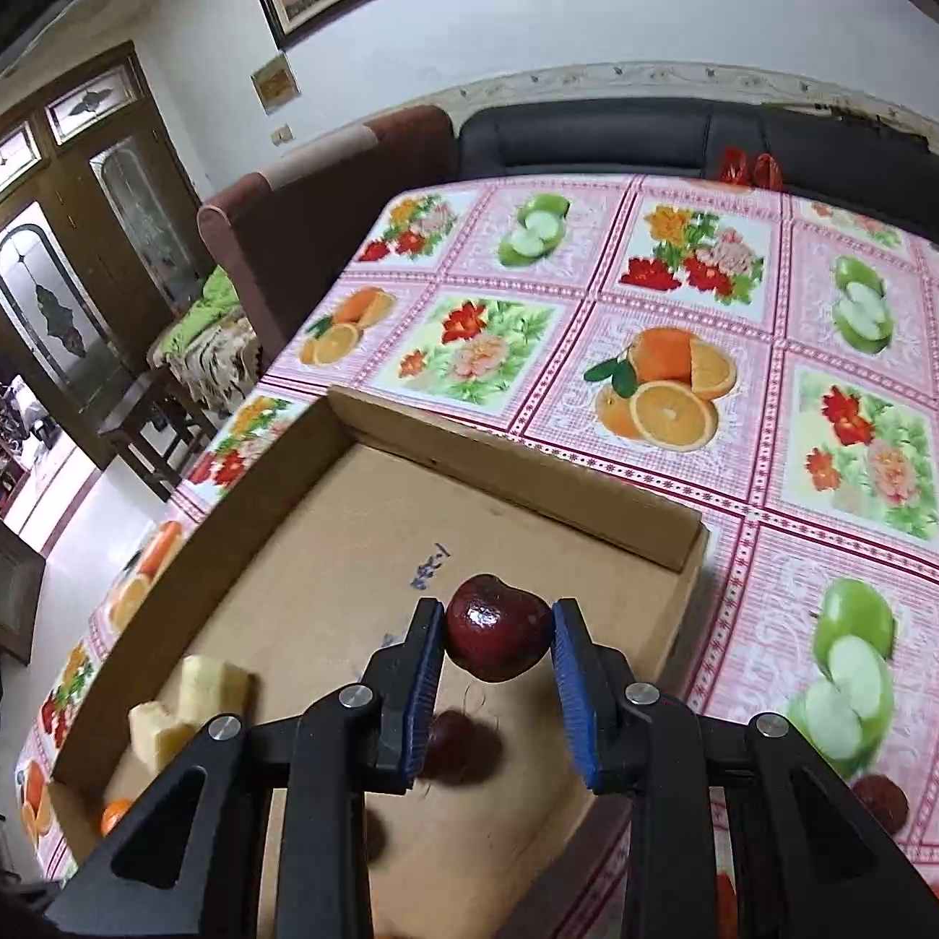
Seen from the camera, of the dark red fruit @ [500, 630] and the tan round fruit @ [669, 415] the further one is the tan round fruit.
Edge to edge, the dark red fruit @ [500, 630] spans 29 millimeters.
